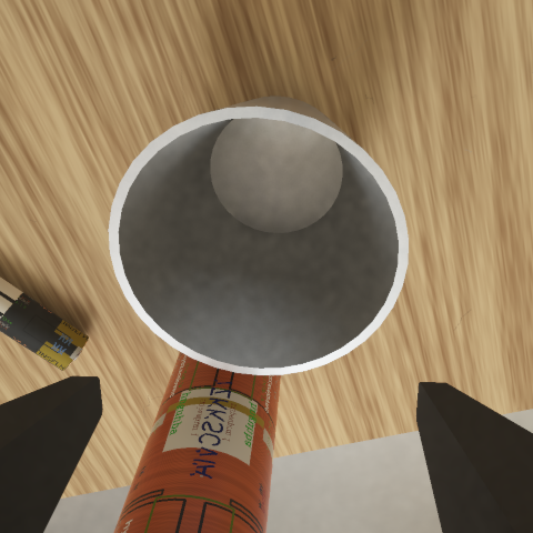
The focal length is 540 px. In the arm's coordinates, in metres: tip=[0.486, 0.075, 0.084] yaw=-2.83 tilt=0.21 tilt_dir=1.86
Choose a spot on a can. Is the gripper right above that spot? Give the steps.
Can: pixel (207, 454)
Spot straight below the gripper: (291, 161)
Offset right in the image ≈ -0.027 m
Offset up in the image ≈ -0.082 m
Image right, in the arm's axes = (cos(yaw), sin(yaw)) = (cos(-2.83), sin(-2.83)) = (-0.952, -0.307)
Image up, in the arm's axes = (-sin(yaw), cos(yaw)) = (0.307, -0.952)
Move = offset right * image right + offset up * image up = -0.027 * (-0.952, -0.307) + (-0.082) * (0.307, -0.952) = (0.001, 0.086) m
New position = tip + move = (0.486, 0.075) + (0.001, 0.086) = (0.487, 0.161) m
Distance to move = sqrt(0.001^2 + 0.086^2) = 0.086 m
Lined up (within 0.02 m)? 0.086 >= 0.02, so no
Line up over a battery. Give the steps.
Battery: pixel (13, 312)
Spot straight below the gripper: (291, 161)
Offset right in the image ≈ -0.132 m
Offset up in the image ≈ -0.072 m
Image right, in the arm's axes = (cos(yaw), sin(yaw)) = (cos(-2.83), sin(-2.83)) = (-0.952, -0.307)
Image up, in the arm's axes = (-sin(yaw), cos(yaw)) = (0.307, -0.952)
Move = offset right * image right + offset up * image up = -0.132 * (-0.952, -0.307) + (-0.072) * (0.307, -0.952) = (0.104, 0.109) m
New position = tip + move = (0.486, 0.075) + (0.104, 0.109) = (0.590, 0.184) m
Distance to move = sqrt(0.104^2 + 0.109^2) = 0.151 m
Lined up to begin with (within 0.02 m)? 0.151 >= 0.02, so no
